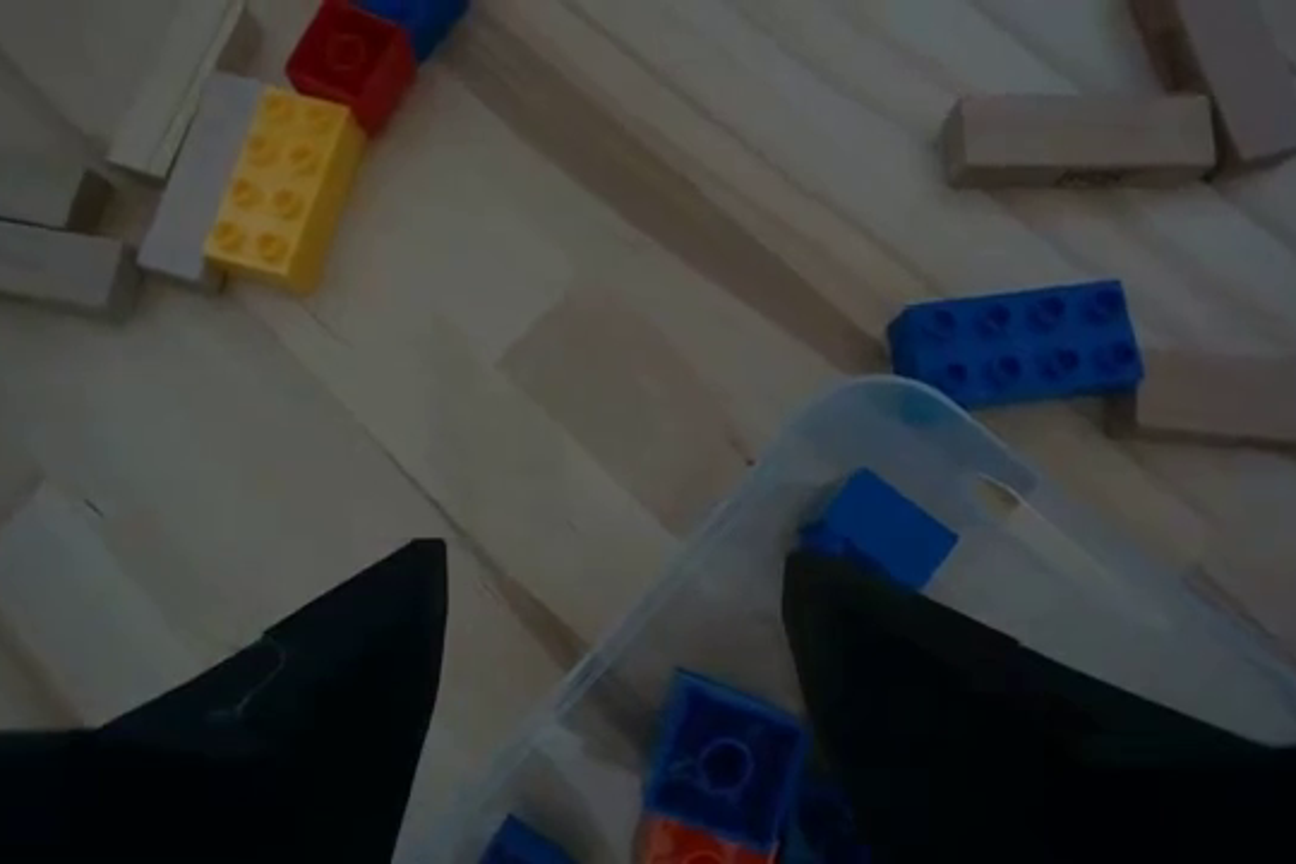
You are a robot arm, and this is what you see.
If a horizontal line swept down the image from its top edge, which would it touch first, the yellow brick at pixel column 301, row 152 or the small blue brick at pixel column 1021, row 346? The yellow brick
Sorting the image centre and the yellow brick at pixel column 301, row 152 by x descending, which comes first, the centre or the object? The centre
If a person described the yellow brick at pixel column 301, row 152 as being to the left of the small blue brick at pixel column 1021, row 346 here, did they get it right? Yes
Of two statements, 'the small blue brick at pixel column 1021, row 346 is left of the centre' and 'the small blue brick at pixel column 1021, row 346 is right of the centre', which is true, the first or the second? The second
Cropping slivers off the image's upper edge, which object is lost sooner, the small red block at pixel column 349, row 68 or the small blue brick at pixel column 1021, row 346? The small red block
